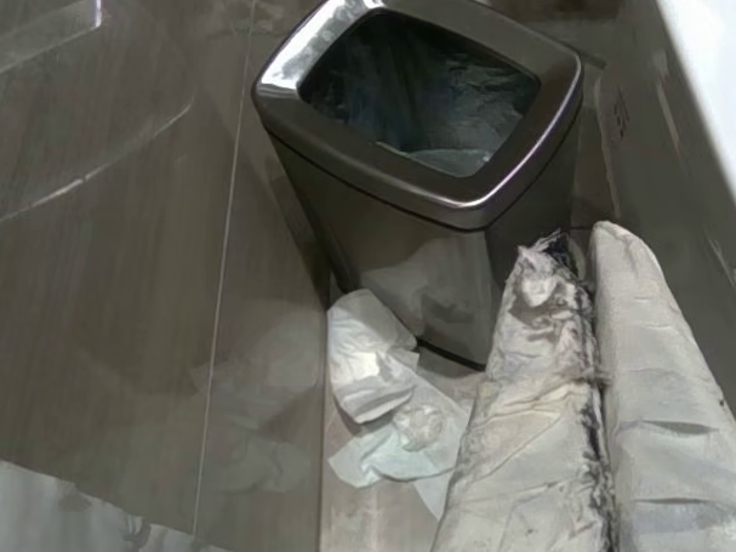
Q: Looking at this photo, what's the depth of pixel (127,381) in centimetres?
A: 46 centimeters.
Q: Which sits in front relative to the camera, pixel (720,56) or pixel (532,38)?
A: Pixel (720,56).
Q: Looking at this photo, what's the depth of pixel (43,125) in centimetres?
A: 40 centimeters.
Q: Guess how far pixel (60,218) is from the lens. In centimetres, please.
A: 41 centimeters.
